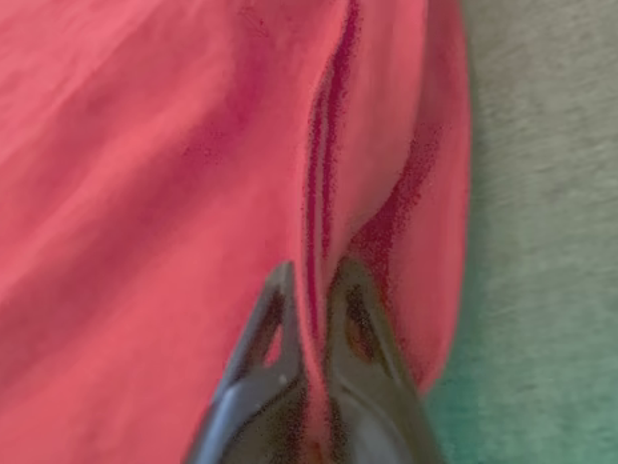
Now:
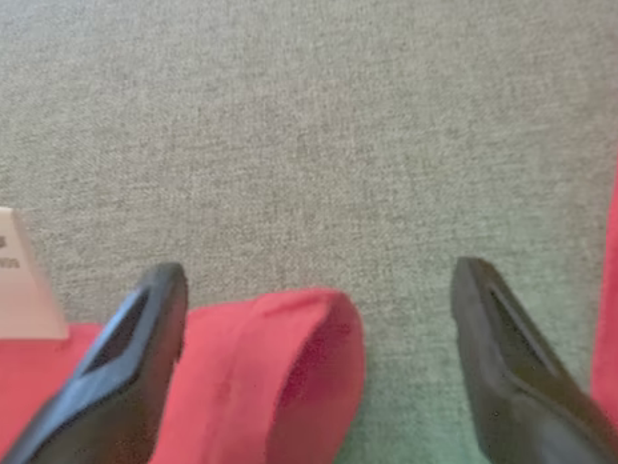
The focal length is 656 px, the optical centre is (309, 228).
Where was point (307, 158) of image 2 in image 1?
out of view
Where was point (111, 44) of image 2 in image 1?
out of view
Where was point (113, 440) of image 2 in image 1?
on the gripper
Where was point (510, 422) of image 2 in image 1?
on the gripper
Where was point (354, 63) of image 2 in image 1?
out of view
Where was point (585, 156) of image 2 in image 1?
out of view
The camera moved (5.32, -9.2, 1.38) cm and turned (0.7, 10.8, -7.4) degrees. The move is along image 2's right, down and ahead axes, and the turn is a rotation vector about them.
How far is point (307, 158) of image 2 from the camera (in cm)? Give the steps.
Same point in image 1: out of view, so can't triangulate
Estimated depth ≈ 15.7 cm
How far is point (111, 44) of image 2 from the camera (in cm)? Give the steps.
Same point in image 1: out of view, so can't triangulate
Estimated depth ≈ 20.4 cm
